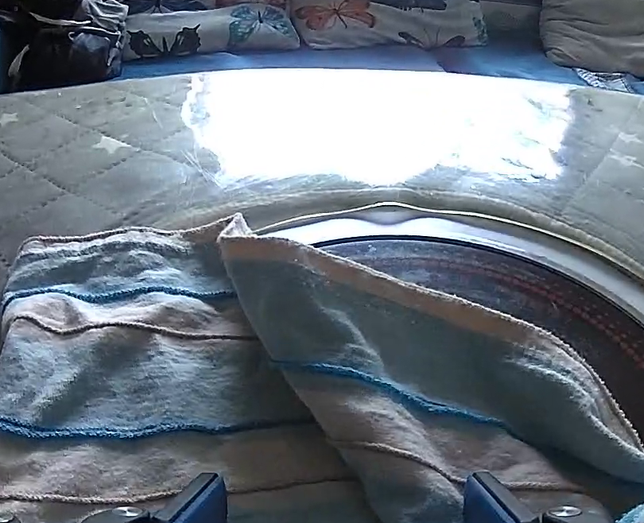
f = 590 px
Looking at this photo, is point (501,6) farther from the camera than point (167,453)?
Yes
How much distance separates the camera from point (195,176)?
Seen from the camera, point (195,176) lies at a depth of 30.9 centimetres.
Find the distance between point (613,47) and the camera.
From the viewpoint of this photo, point (613,47) is 164.4 centimetres away.
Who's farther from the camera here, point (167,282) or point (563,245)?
Of point (167,282) and point (563,245), the one farther from the camera is point (563,245).
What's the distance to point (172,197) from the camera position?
As far as I can tell, point (172,197) is 29.1 centimetres from the camera.
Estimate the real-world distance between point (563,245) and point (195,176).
The straight-line distance between point (563,245) and point (195,176) is 19.1 centimetres.
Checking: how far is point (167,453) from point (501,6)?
The distance of point (167,453) from point (501,6) is about 190.9 centimetres.
